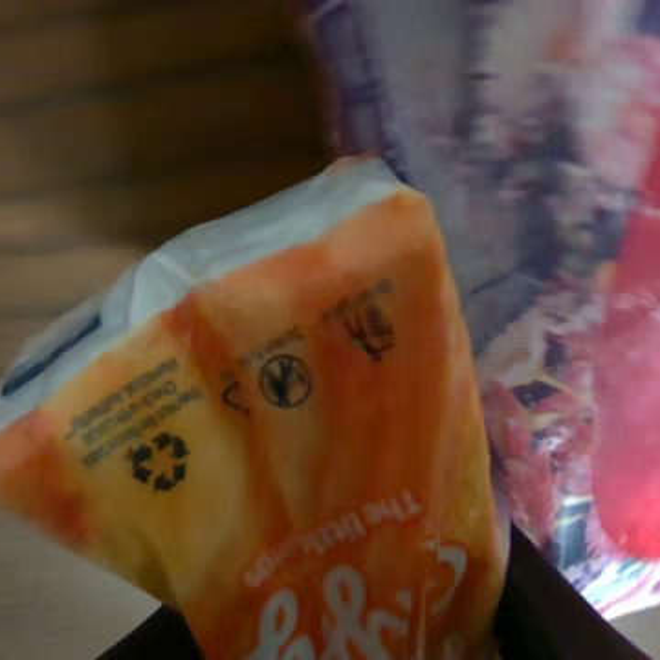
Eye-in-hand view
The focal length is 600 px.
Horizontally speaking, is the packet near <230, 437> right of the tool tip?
No
